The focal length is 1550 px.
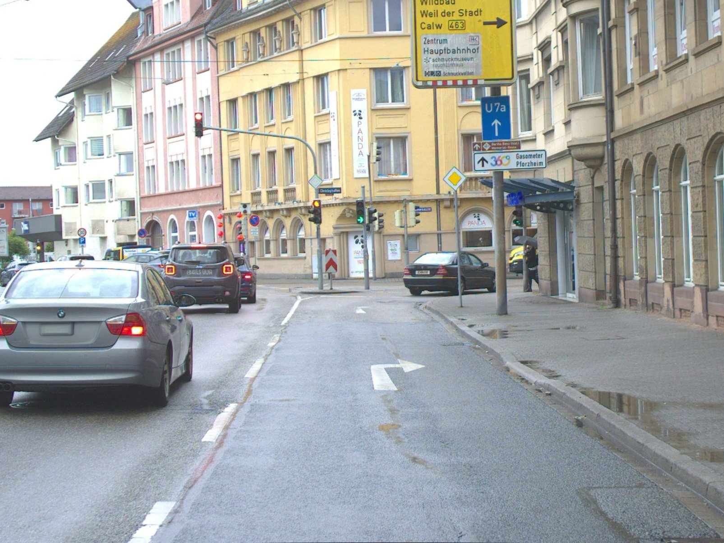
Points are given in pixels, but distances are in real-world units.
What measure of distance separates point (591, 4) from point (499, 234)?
46585mm

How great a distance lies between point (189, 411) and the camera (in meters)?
14.5

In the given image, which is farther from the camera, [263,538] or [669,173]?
[669,173]

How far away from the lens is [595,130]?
3287 centimetres

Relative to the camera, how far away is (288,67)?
3094 inches

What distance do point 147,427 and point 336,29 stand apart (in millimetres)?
63394

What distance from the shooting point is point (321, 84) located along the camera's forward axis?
75625 millimetres

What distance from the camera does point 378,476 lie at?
1054cm

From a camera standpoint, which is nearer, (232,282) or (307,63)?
(232,282)

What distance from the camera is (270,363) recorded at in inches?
787

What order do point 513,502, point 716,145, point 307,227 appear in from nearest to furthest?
point 513,502 < point 716,145 < point 307,227

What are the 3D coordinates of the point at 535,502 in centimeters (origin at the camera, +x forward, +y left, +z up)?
(934, -105, -138)

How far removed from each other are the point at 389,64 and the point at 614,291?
3925 cm

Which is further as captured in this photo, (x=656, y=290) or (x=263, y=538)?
(x=656, y=290)

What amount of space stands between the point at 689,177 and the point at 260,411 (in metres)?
13.9

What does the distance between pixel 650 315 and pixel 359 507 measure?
19.9 metres

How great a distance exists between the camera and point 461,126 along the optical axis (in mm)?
71730

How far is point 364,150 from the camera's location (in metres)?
71.9

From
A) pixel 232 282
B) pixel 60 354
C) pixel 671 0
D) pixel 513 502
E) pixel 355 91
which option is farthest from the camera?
pixel 355 91

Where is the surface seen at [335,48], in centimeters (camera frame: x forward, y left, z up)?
(7364, 123, 1053)

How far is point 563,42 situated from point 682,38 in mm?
13862

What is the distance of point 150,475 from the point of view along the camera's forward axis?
416 inches

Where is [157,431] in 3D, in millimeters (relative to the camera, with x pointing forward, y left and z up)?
(12891, 1693, -1323)
